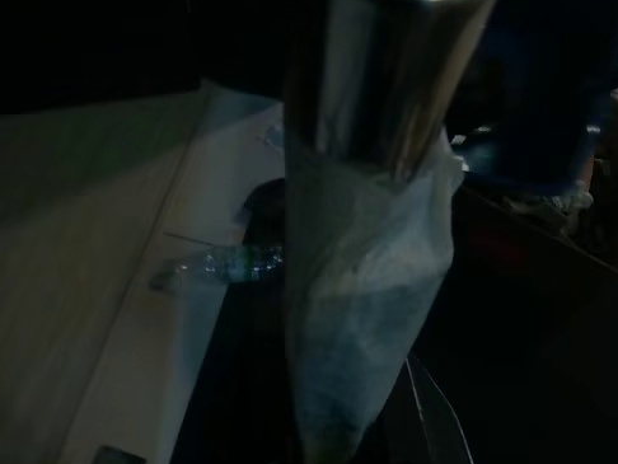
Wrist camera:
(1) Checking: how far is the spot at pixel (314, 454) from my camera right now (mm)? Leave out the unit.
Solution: 69
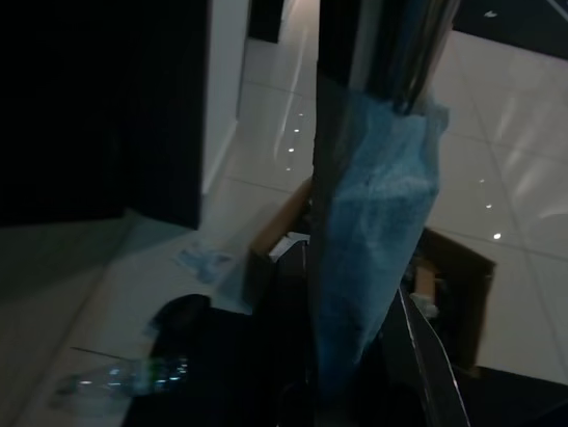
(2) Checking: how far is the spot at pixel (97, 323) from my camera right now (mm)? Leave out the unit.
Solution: 788
